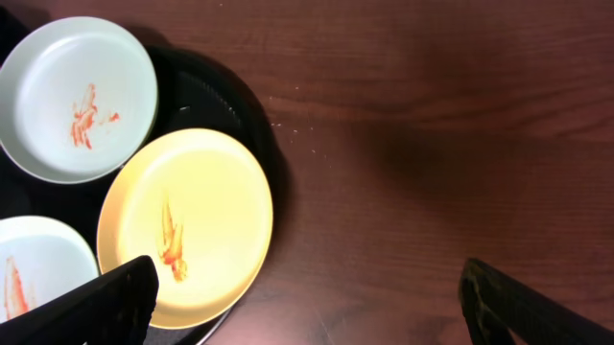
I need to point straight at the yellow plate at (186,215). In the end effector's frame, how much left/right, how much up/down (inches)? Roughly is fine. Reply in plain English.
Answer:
Move the gripper 5 inches left and 4 inches down.
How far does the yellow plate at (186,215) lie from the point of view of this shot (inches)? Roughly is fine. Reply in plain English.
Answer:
It's roughly 12 inches from the lens.
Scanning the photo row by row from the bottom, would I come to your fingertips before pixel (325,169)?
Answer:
Yes.
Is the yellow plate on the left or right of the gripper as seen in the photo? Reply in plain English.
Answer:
Should be left.
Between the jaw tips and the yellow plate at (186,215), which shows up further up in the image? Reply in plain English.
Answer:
The yellow plate at (186,215) is further up in the image.
